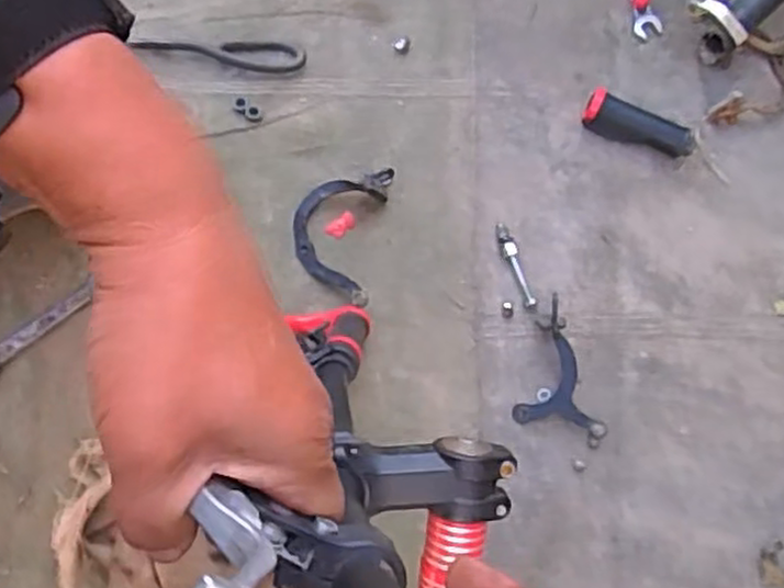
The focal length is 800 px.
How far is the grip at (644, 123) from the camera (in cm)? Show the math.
Opposite edges: (586, 102), (692, 152)
Real size ≈ 11.0 cm
Size in the image = √((692 - 586)² + (152 - 102)²) = 117 px
Depth = focal length × real size / size in the image = 800 × 11.0 / 117 = 75.2 cm
